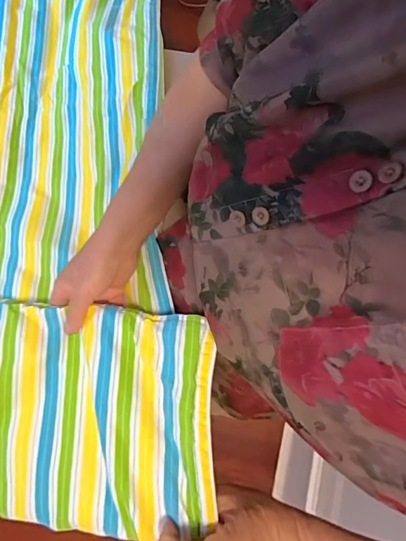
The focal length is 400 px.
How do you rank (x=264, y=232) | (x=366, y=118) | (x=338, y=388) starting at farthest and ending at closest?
(x=264, y=232)
(x=338, y=388)
(x=366, y=118)

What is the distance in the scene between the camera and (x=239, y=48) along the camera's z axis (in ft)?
1.031

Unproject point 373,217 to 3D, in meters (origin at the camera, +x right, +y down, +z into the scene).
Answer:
(0.086, -0.033, 0.233)

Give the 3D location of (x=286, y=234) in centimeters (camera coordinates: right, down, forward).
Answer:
(5.1, -2.9, 27.9)

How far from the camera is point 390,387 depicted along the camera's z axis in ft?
0.775

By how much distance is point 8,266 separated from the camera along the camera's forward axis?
0.487 meters

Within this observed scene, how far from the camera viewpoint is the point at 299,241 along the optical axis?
10.83 inches

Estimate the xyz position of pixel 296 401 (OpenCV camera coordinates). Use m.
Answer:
(0.051, 0.072, 0.285)

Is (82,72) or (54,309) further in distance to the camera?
(82,72)

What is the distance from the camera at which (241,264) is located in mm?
309

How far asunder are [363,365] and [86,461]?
0.308m

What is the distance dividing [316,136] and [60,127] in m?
0.428

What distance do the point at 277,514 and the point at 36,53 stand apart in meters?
0.643

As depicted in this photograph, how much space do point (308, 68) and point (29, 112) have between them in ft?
1.510

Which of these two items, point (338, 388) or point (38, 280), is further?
point (38, 280)

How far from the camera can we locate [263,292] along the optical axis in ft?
0.962

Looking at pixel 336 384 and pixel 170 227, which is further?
pixel 170 227

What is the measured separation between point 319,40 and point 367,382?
18.9cm

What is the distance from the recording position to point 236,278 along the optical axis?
12.40 inches

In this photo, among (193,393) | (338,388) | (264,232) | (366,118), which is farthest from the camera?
(193,393)

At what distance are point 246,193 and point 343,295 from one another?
8.5cm

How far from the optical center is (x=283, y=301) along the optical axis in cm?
28.2

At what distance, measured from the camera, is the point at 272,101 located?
23.9 cm
